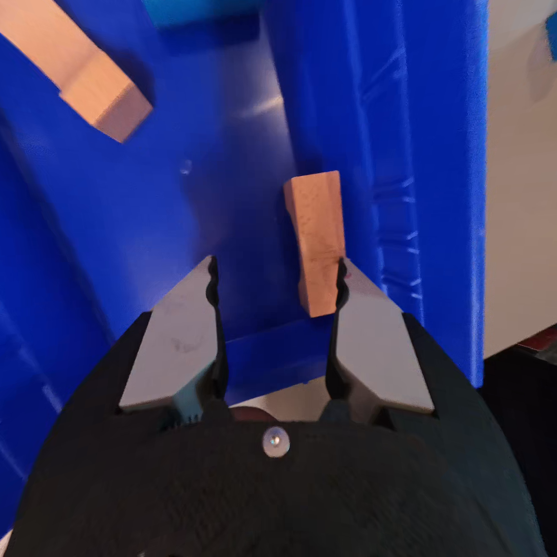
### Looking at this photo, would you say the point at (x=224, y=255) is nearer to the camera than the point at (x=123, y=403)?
no

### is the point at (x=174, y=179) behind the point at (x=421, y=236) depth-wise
yes

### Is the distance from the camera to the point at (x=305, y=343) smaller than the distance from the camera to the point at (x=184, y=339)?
no

